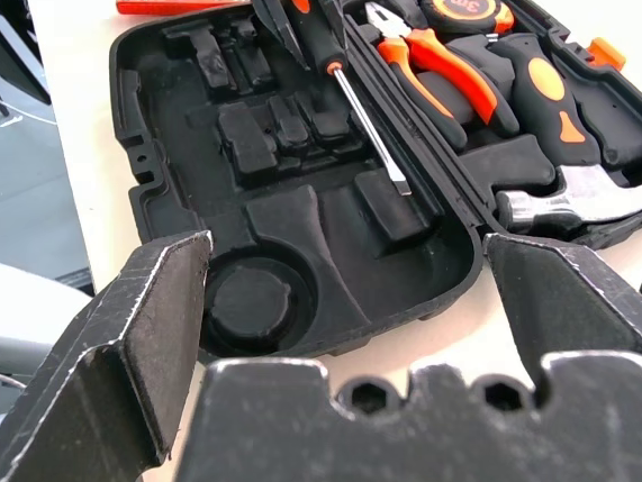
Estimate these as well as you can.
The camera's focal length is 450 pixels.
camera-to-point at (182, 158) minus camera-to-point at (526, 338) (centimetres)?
16.6 cm
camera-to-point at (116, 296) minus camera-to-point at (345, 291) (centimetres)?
-12.7 cm
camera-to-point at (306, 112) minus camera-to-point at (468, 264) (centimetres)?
5.9 cm
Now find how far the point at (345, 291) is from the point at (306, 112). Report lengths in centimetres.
11.6 cm
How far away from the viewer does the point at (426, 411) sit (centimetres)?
4.5 cm
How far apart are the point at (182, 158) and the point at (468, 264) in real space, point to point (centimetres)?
16.5 cm
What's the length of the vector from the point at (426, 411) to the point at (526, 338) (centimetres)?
5.1 cm
